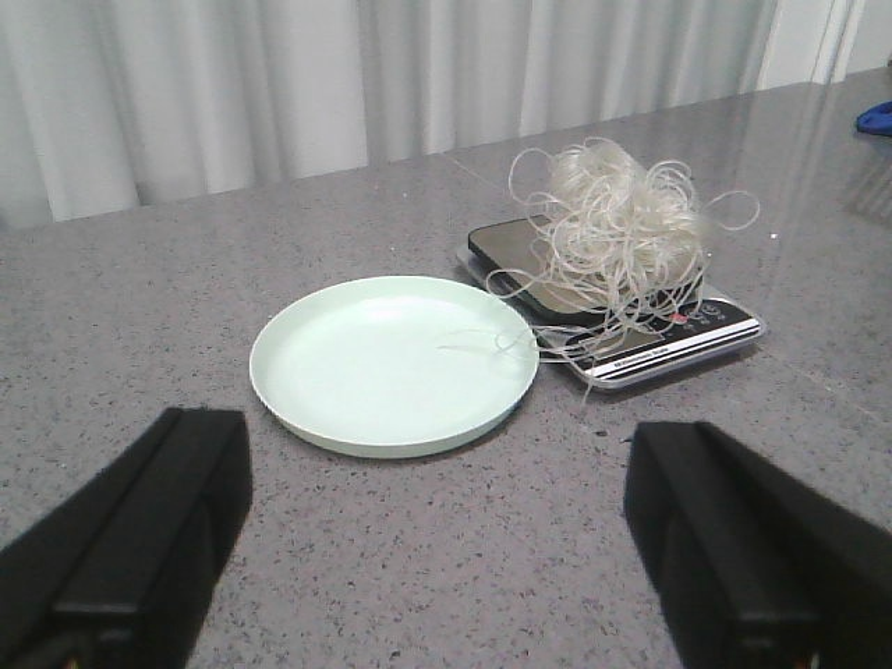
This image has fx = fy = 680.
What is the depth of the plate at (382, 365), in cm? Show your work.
Physical span ≈ 18.3 cm
Edge pixels: (250, 367), (537, 367)
Apparent span = 537 - 250 = 287 px
Depth = focal length × physical span / apparent span = 680 × 18.3 / 287 = 43.4 cm
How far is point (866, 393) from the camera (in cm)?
43.7
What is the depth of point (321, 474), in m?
0.377
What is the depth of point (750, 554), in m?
0.080
